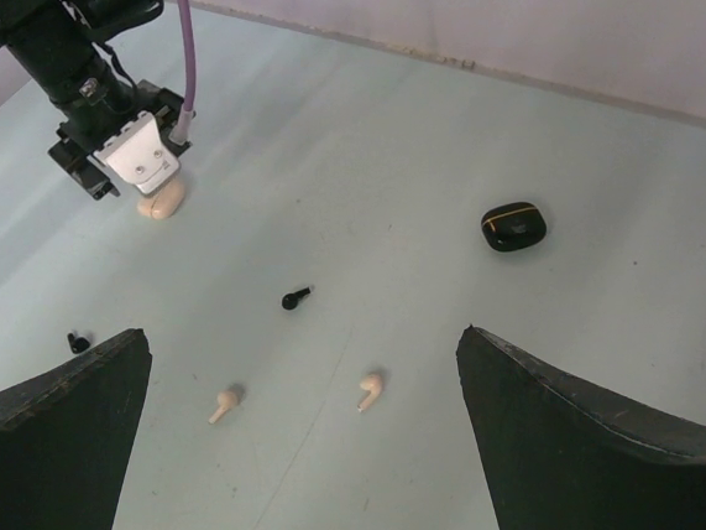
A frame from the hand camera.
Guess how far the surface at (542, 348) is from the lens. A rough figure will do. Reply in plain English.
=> The depth of the surface at (542, 348) is 18 in.
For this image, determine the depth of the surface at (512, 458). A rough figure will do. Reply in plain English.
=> The camera is separated from the surface at (512, 458) by 5 in.
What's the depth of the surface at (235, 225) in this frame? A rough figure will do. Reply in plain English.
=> The range from the camera to the surface at (235, 225) is 22 in.
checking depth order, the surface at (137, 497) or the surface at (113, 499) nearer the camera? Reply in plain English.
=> Of the surface at (137, 497) and the surface at (113, 499), the camera is closer to the surface at (113, 499).
